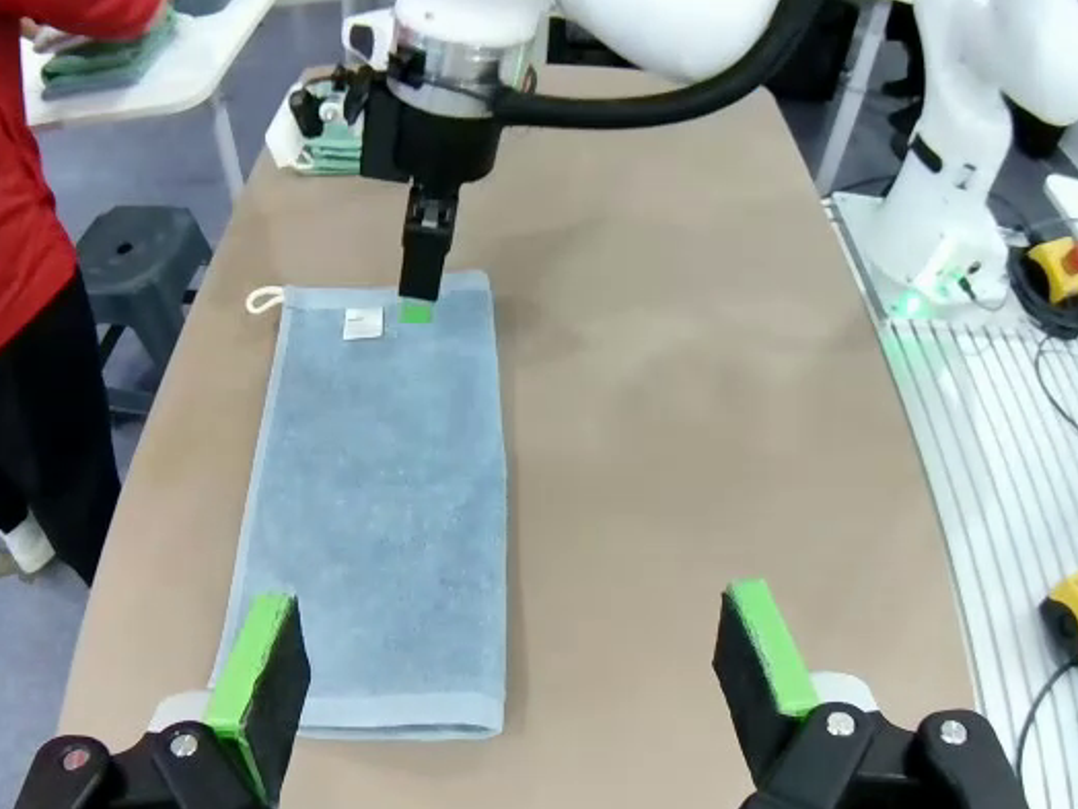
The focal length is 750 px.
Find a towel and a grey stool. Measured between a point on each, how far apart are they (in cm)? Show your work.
Towel: at (377, 493), depth ≈ 49.9 cm
Grey stool: at (138, 254), depth ≈ 132.3 cm
Gap in the image plane ≈ 72.6 cm
Depth gap = 132.3 - 49.9 = 82.4 cm
Straight-line distance = √(gap in the image plane² + depth gap²) = √(72.6² + 82.4²) = 109.8 cm
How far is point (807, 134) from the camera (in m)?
2.439
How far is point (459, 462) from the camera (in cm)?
51.6
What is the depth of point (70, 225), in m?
2.061
